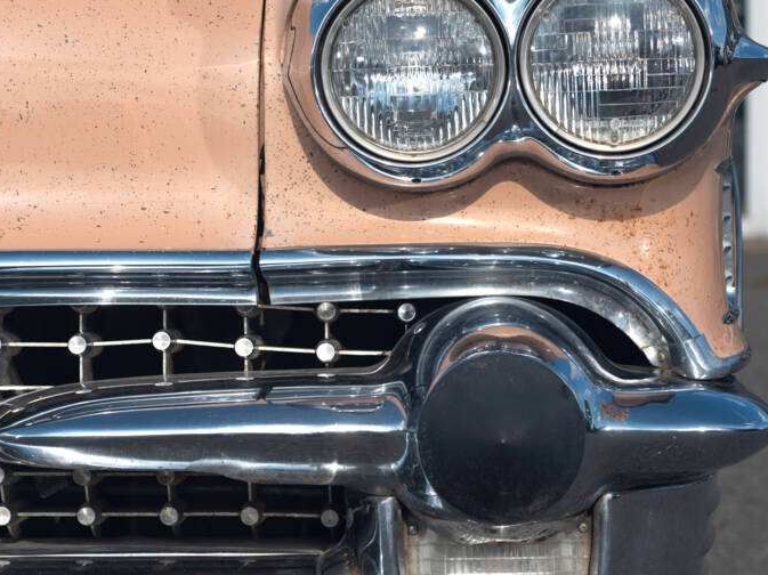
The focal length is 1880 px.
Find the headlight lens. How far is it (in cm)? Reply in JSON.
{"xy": [613, 59], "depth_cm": 147.0}
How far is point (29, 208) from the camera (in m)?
1.516
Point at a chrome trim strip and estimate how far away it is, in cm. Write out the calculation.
Pixel: (501, 277)
Edges: (261, 253), (748, 353)
Size in the image = √((748 - 261)² + (353 - 253)²) = 497 px
True size ≈ 38.8 cm
Distance = focal length · true size / size in the image = 1880 · 38.8 / 497 = 146.8 cm
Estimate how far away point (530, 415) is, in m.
1.409
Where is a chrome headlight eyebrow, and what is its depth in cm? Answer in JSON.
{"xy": [512, 9], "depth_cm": 146.1}
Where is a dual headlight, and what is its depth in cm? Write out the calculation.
Pixel: (563, 54)
Edges: (320, 74), (703, 57)
Size in the image = √((703 - 320)² + (74 - 57)²) = 383 px
True size ≈ 30.1 cm
Distance = focal length · true size / size in the image = 1880 · 30.1 / 383 = 147.7 cm
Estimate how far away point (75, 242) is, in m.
1.502
